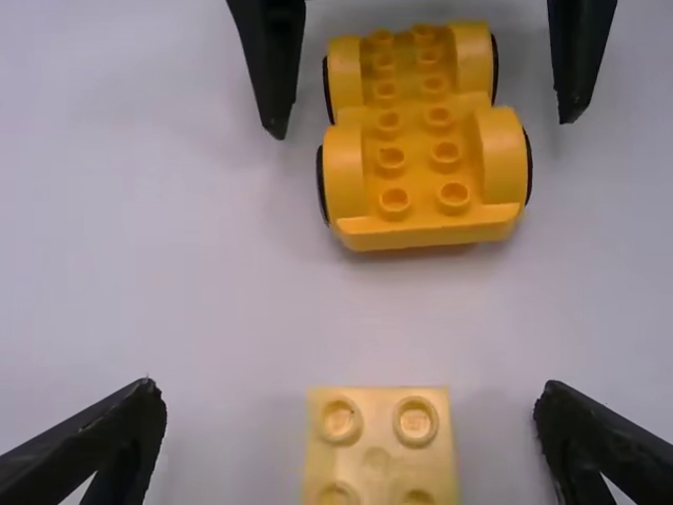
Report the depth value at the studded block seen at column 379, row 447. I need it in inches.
It's about 3.4 inches away.
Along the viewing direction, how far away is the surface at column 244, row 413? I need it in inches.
The camera is 4.4 inches from the surface at column 244, row 413.
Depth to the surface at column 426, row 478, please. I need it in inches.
About 3.2 inches from the camera.
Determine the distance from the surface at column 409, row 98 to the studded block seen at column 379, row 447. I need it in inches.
Around 4.3 inches, point to point.
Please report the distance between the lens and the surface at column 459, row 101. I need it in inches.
Estimated at 5.3 inches.
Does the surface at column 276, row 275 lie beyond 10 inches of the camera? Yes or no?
No
